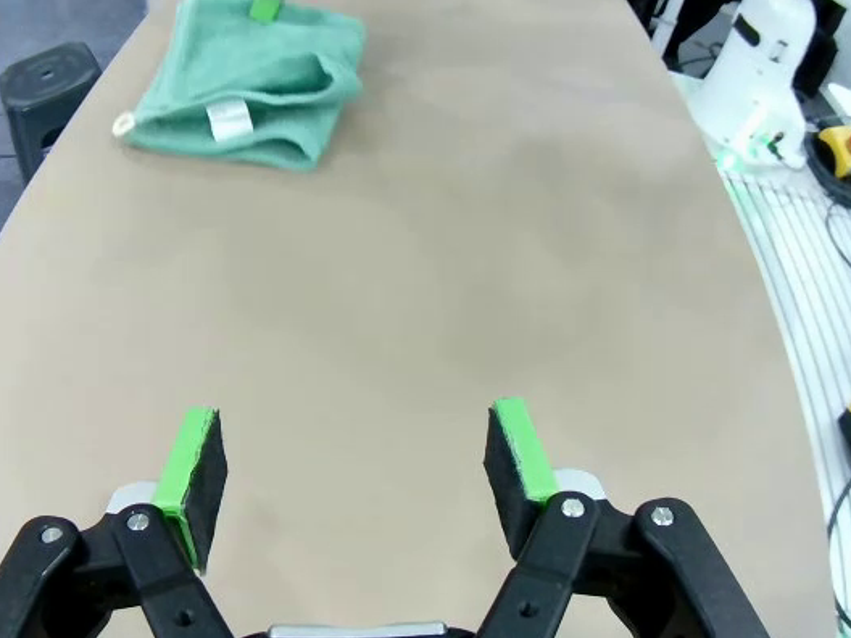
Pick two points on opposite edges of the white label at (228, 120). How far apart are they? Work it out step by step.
Physical size ≈ 3.1 cm
Edges: (210, 125), (249, 115)
Size in pixels = √((249 − 210)² + (125 − 115)²) = 40 px
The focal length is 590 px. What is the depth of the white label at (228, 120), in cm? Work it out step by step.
Distance from the camera = focal length × physical size ÷ size in pixels = 590 × 3.1 ÷ 40 = 45.7 cm
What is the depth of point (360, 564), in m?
0.267
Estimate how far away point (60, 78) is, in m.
1.285
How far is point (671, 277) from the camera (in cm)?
39.5
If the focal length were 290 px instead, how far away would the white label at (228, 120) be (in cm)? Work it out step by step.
Distance from the camera = focal length × physical size ÷ size in pixels = 290 × 3.1 ÷ 40 = 22.5 cm
